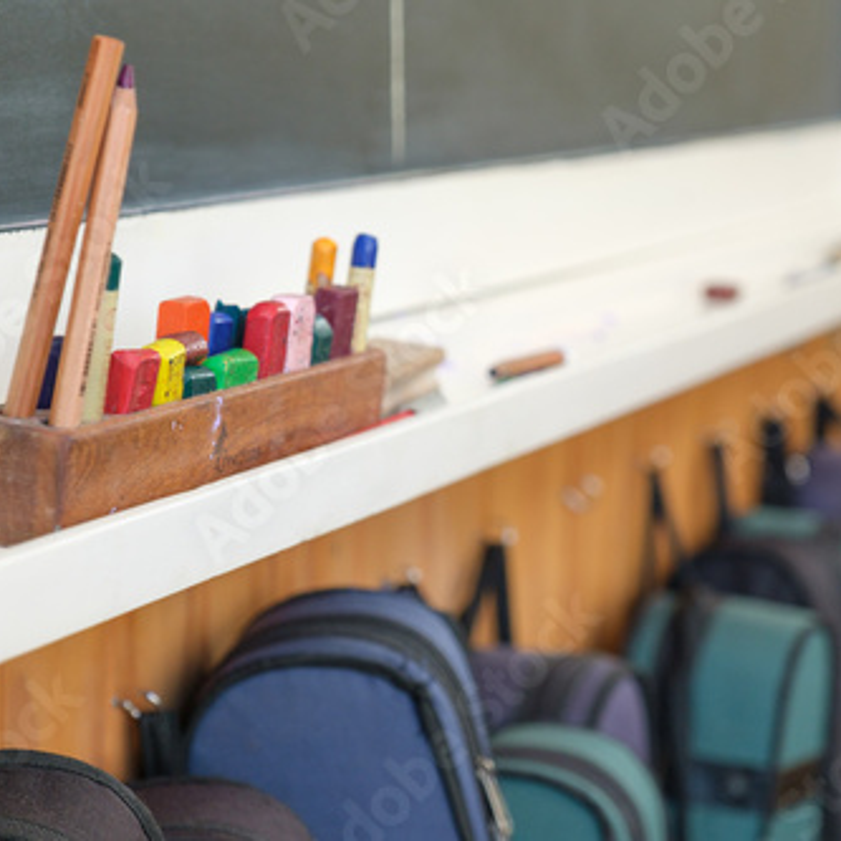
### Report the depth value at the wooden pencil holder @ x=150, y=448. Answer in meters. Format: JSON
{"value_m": 0.88}

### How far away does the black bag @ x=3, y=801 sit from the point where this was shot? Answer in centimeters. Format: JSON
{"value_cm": 88}

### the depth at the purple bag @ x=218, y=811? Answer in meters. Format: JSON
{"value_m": 0.99}

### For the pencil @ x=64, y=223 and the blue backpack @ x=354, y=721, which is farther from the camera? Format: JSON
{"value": "blue backpack"}

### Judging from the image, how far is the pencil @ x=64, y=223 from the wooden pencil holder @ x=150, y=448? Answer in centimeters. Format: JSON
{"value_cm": 10}

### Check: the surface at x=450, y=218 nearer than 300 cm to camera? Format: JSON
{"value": true}

